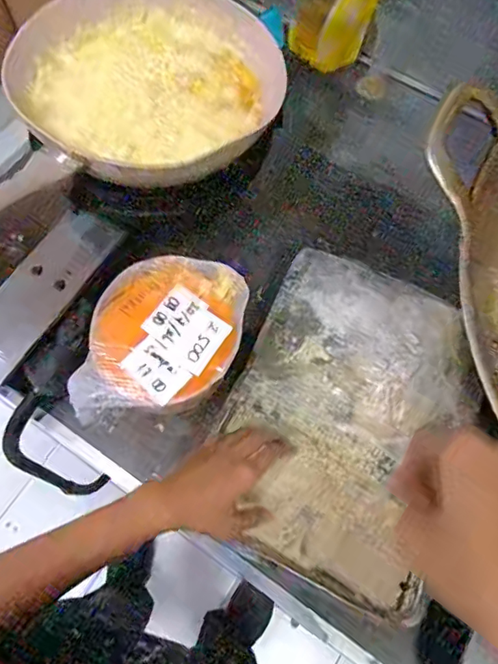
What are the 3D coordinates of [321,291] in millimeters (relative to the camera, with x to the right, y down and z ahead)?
(92, -53, 648)

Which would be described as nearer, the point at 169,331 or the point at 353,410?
the point at 169,331

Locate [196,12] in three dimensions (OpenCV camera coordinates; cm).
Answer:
(-7.0, -42.4, 64.2)

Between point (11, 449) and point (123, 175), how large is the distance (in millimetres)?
372

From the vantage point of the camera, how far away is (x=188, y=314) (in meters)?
0.492

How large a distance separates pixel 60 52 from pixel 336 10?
44.1 cm

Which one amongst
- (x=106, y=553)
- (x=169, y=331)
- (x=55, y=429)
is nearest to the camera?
(x=106, y=553)

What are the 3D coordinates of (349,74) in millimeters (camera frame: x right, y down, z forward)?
(173, -445, 857)

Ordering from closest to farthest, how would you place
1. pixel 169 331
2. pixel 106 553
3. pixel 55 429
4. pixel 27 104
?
pixel 106 553 → pixel 169 331 → pixel 27 104 → pixel 55 429

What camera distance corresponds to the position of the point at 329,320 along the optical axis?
638 millimetres

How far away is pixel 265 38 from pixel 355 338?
382mm

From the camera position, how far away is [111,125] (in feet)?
1.872

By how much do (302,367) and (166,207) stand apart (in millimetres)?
257

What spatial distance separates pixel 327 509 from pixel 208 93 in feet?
1.690

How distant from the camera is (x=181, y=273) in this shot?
1.653ft

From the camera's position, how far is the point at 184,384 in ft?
1.543

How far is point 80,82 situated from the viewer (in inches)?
22.72

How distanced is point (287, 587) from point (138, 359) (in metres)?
0.291

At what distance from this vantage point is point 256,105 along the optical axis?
1.979 ft

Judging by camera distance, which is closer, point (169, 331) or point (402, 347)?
point (169, 331)

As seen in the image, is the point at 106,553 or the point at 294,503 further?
the point at 294,503

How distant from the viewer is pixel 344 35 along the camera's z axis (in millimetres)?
802

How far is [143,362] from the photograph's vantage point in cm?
47.2
